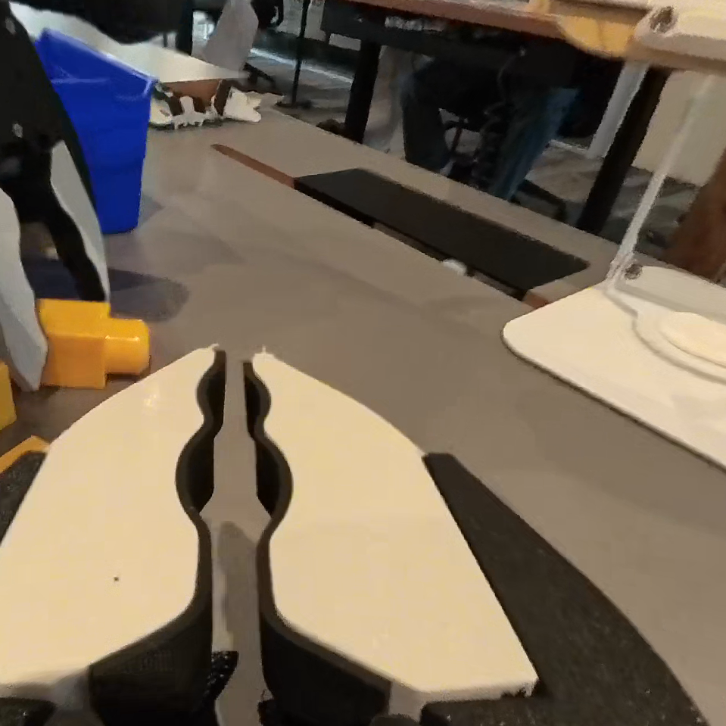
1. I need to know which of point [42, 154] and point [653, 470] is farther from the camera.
That would be point [653, 470].
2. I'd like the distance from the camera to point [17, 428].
Close to 241 mm.
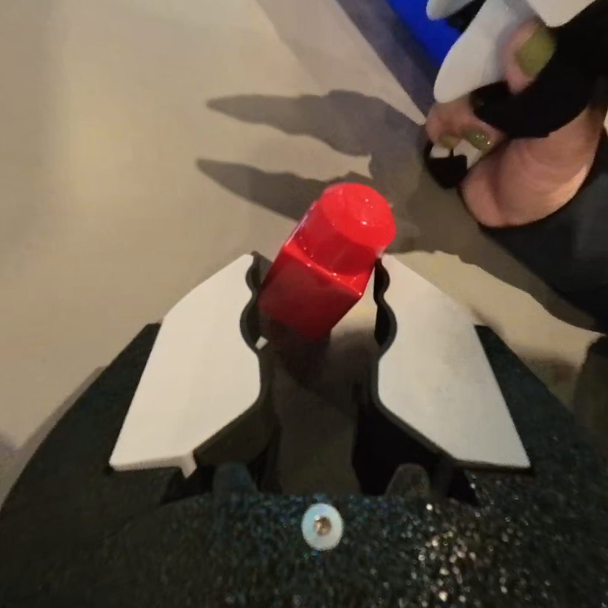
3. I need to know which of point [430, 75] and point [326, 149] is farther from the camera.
That would be point [430, 75].
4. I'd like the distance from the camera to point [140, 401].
Close to 75 mm.
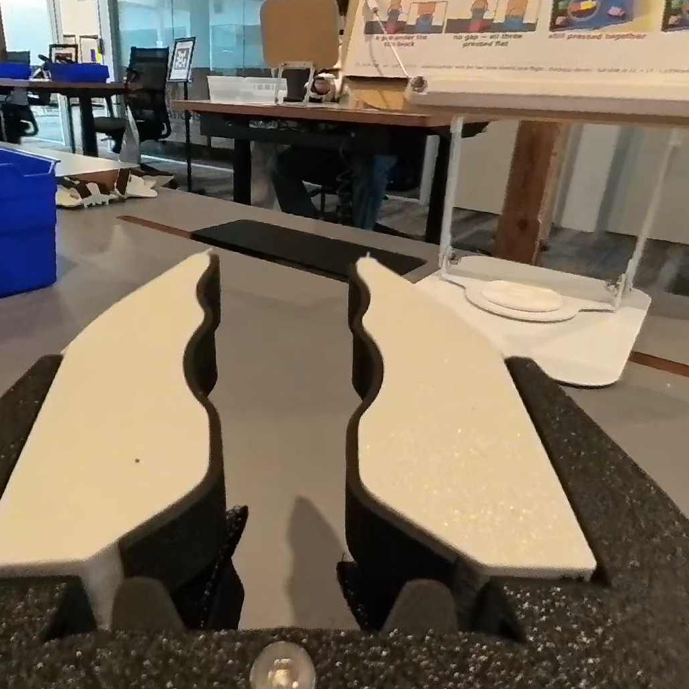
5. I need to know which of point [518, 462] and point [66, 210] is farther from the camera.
That would be point [66, 210].
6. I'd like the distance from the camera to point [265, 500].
Close to 233 mm.
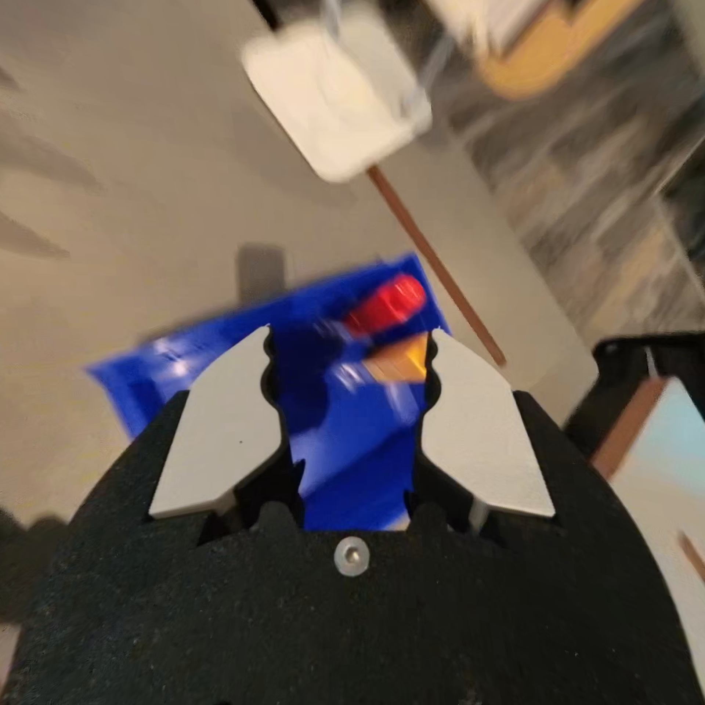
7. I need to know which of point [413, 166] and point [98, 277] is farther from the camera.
That would be point [413, 166].
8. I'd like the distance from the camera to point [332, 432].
Close to 349 mm.
